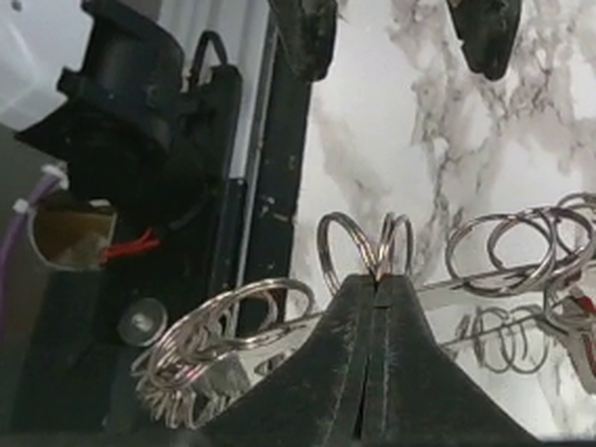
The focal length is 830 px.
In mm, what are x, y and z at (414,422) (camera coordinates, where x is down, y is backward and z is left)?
(20, -82, -12)

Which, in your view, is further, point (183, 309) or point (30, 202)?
point (30, 202)

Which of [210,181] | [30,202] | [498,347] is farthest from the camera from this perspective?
[30,202]

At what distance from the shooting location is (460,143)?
1.657 feet

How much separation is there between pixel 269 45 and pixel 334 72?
0.06m

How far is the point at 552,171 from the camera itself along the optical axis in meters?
0.48

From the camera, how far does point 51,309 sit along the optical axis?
54.6 centimetres

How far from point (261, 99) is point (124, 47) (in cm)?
14.8

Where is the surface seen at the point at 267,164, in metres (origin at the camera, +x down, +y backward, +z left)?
(-0.039, -0.549, 0.019)

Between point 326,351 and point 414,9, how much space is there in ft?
1.62

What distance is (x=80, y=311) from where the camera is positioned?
539 millimetres

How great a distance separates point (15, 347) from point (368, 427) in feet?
1.63

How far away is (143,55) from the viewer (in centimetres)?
44.7

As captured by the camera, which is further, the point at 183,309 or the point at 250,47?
the point at 250,47

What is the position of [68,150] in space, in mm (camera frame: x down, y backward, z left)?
(-39, -447, 118)

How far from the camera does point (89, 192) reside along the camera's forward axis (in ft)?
1.58

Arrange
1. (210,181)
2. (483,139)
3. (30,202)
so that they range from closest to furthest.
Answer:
1. (483,139)
2. (210,181)
3. (30,202)

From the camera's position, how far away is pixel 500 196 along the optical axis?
0.48 metres

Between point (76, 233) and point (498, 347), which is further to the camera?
point (76, 233)

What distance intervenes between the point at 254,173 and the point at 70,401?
17.7cm

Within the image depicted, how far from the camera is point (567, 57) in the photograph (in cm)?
50.7

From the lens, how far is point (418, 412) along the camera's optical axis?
0.09 metres

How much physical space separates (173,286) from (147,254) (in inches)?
1.21
